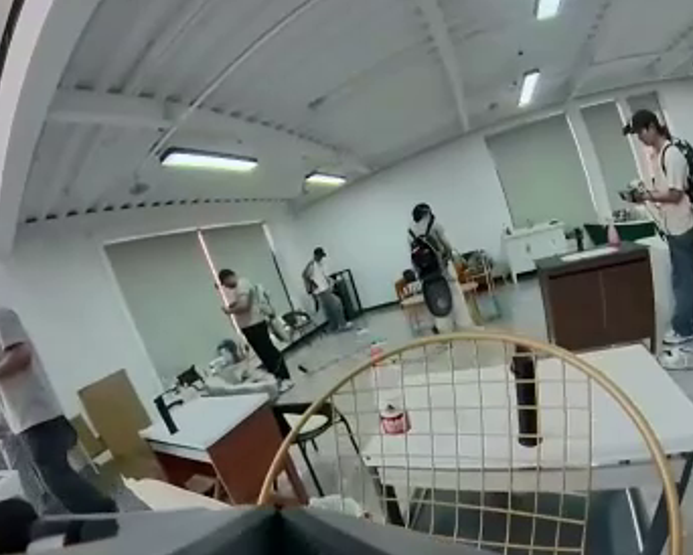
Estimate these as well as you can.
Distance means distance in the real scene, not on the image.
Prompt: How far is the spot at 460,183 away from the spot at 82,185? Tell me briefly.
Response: Estimated: 17.5 ft.

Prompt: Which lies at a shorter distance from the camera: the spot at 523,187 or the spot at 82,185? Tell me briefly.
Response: The spot at 82,185 is the nearer one.

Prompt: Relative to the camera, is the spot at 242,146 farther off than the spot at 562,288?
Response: Yes.

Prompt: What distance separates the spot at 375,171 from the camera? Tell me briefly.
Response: I'd estimate 18.8 ft.

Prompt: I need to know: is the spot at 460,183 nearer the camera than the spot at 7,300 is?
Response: No.

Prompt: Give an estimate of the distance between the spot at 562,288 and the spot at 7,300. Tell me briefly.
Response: Roughly 16.1 ft.

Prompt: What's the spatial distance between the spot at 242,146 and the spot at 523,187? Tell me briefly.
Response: Somewhere around 13.9 ft.

